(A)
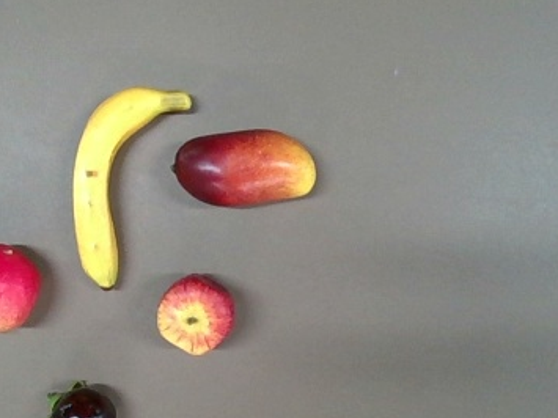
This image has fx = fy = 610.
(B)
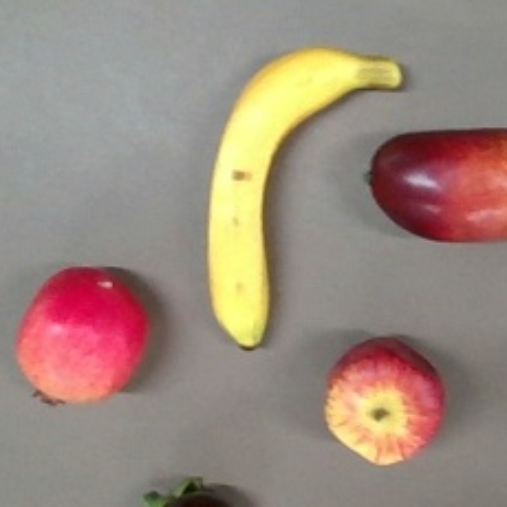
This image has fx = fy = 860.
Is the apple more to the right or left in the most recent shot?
Right
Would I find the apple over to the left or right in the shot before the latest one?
Left
